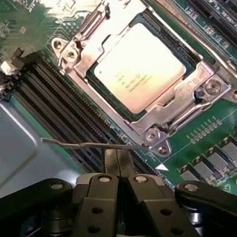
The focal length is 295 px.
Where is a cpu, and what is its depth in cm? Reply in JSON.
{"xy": [139, 67], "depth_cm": 16.6}
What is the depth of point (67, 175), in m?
0.21
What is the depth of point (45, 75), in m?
0.20
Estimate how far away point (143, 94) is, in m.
0.17
